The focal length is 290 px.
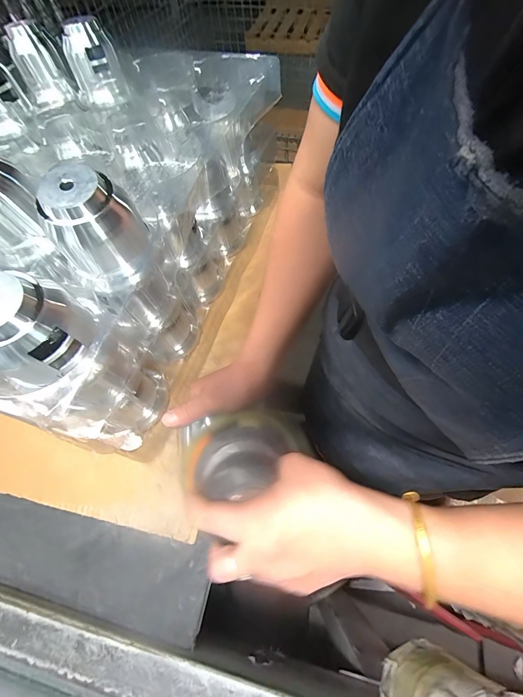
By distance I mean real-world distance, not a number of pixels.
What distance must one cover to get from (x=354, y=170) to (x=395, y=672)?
401 mm

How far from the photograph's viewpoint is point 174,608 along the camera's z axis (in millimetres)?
304

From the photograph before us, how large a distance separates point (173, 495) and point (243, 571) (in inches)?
7.15

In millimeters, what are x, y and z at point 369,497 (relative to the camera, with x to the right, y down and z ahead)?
(70, 96, 189)

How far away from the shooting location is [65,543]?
0.339 meters

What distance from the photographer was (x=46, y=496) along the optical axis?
0.361m

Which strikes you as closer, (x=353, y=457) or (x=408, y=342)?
(x=408, y=342)

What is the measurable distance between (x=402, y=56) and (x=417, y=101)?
0.023m

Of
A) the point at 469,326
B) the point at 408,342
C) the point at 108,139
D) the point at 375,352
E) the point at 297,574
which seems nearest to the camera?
the point at 469,326

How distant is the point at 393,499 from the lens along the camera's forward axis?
0.188m

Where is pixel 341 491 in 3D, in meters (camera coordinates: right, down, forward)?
(0.054, 0.096, 0.196)

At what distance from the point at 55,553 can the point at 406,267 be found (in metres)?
0.454

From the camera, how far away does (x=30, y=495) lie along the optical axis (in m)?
0.363

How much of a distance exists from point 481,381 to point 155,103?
0.623 m

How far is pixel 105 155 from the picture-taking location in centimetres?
40.6

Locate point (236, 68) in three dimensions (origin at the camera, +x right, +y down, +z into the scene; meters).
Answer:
(-0.038, -0.435, 0.454)

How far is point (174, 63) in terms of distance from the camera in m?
0.491

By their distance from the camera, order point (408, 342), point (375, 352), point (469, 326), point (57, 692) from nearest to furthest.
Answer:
point (469, 326) < point (408, 342) < point (375, 352) < point (57, 692)

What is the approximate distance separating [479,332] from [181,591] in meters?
0.370

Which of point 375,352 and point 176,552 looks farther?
point 176,552

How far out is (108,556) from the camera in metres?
0.326

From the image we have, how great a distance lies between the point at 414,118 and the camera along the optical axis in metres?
0.131

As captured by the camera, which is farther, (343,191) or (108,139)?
(108,139)
